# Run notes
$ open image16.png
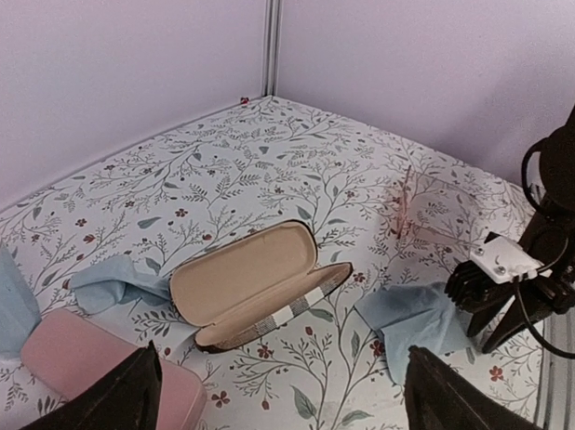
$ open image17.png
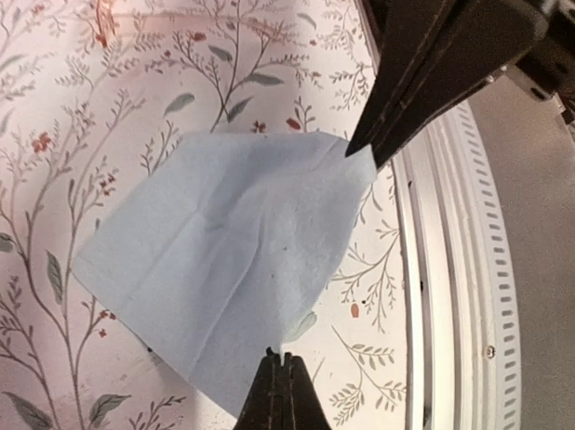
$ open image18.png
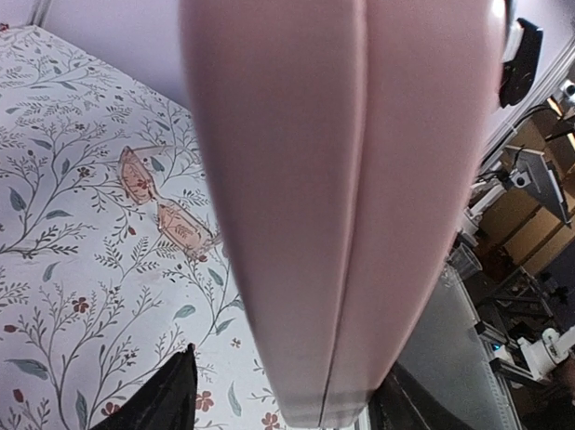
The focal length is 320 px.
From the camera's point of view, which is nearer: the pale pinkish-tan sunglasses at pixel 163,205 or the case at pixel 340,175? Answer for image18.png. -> case
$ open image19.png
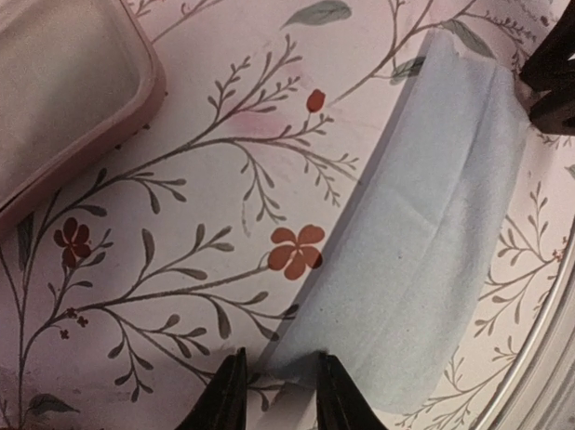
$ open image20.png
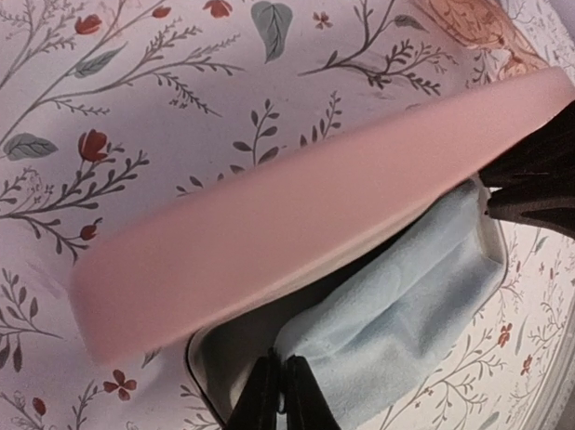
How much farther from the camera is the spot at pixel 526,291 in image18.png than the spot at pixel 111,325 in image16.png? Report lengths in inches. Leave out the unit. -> 97.9
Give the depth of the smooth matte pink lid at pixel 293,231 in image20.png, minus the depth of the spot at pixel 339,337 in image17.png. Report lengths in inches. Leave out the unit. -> -4.9
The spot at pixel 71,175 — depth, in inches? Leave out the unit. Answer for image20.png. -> 3.6
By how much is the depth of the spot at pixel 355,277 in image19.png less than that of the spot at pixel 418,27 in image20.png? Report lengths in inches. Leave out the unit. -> 2.2
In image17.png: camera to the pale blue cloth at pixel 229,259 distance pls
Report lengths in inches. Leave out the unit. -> 5.7
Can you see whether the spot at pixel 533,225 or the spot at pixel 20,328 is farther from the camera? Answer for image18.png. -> spot at pixel 533,225
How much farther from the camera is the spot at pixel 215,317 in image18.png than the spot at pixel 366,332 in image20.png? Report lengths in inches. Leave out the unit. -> 6.8
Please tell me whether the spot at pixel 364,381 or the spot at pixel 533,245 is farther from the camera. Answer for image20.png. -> spot at pixel 533,245
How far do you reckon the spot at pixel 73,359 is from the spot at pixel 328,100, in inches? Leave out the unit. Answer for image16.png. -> 30.4
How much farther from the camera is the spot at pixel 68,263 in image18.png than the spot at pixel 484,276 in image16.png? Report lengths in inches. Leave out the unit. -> 1.2
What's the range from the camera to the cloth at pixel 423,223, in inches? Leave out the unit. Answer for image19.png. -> 4.1
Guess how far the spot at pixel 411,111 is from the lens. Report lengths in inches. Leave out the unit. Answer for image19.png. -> 4.0
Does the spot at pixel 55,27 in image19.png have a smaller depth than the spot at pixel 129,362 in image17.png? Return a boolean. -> True
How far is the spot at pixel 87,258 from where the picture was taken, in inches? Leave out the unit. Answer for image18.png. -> 9.4
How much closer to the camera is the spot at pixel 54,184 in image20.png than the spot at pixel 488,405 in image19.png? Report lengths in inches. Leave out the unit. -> 0.8
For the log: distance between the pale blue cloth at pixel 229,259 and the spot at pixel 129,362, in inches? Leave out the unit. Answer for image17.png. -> 2.9
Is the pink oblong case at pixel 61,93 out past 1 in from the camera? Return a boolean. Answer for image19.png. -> True
